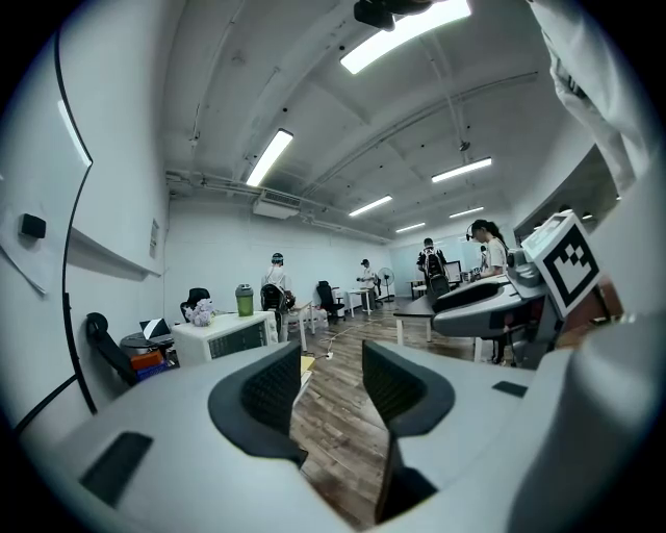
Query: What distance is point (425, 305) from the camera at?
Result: 155.3 centimeters.
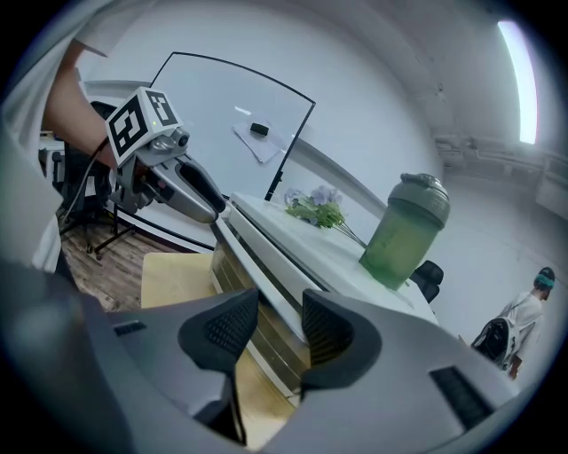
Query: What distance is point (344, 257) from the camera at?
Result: 17.5 centimeters.
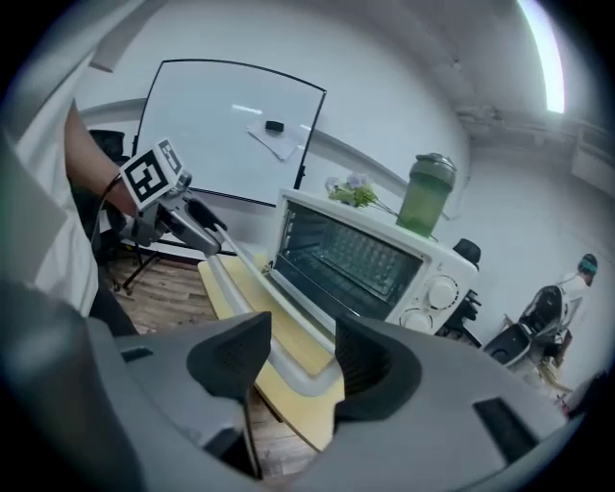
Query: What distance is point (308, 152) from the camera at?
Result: 111.7 centimeters.
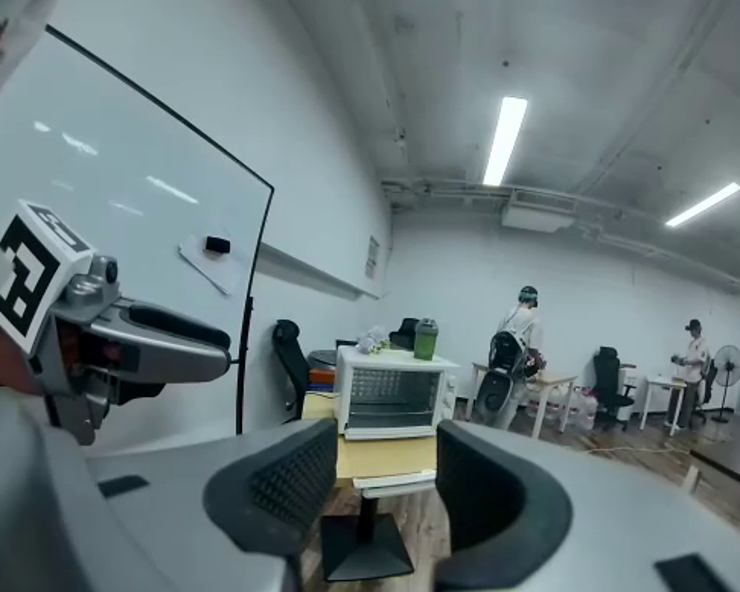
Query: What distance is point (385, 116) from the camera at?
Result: 195.3 centimeters.
